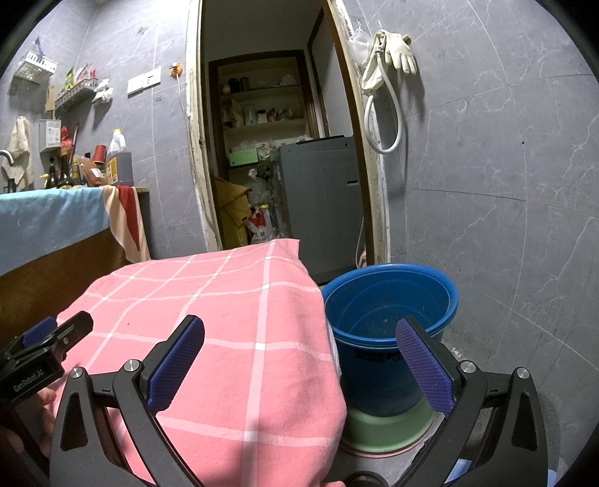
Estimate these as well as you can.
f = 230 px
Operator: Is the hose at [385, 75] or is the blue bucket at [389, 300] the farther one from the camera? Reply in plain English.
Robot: Of the hose at [385, 75] and the blue bucket at [389, 300], the camera is farther from the hose.
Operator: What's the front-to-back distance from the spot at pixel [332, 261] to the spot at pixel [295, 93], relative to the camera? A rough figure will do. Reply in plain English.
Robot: Along the optical axis, the spot at pixel [295, 93] is offset behind the spot at pixel [332, 261] by 501mm.
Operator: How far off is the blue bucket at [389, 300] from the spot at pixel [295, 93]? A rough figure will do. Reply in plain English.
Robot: A string stretched from the spot at pixel [295, 93] to the blue bucket at [389, 300] would measure 2130mm.
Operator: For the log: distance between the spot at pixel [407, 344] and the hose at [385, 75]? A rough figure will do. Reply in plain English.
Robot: Going straight from the spot at pixel [407, 344] to the hose at [385, 75] covers 928mm.
